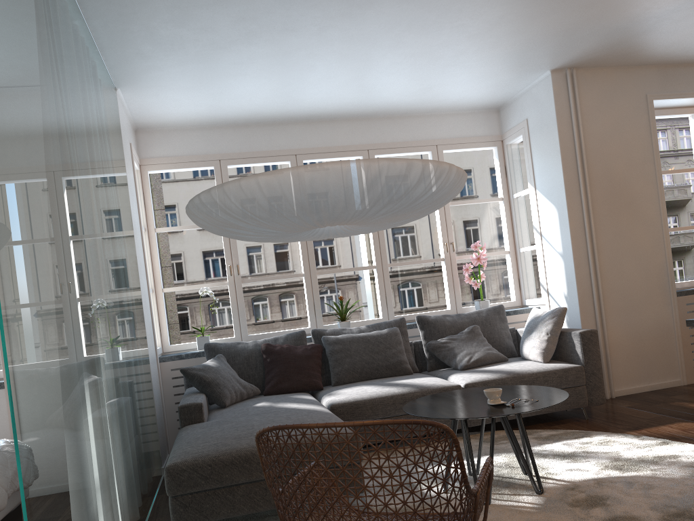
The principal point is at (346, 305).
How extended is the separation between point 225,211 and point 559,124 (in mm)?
3455

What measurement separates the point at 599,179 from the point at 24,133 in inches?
178

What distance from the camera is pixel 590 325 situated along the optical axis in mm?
5042

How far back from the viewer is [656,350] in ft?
17.0

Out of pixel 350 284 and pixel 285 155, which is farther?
pixel 350 284

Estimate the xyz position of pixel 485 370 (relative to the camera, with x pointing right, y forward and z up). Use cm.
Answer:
(104, 451, -48)

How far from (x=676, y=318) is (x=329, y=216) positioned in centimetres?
387

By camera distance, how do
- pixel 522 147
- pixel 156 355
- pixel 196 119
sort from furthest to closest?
pixel 522 147 → pixel 196 119 → pixel 156 355

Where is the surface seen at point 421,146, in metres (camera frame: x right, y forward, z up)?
(0.71, 5.77, 1.53)

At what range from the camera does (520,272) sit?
233 inches

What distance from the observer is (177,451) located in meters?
3.04

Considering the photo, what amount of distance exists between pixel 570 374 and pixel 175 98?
362 cm

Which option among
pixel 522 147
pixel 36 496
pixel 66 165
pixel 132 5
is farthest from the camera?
pixel 522 147

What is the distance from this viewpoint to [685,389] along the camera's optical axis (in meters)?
5.04

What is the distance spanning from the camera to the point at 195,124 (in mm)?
5289

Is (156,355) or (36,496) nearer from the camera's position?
(36,496)

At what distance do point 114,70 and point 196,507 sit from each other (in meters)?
2.89

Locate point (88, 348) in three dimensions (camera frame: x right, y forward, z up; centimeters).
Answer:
(-104, 241, -17)

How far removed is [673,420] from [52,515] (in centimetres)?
389

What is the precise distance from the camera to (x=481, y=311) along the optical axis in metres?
5.25

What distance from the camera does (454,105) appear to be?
565cm

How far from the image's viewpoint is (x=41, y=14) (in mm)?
2304

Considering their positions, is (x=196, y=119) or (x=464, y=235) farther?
(x=464, y=235)
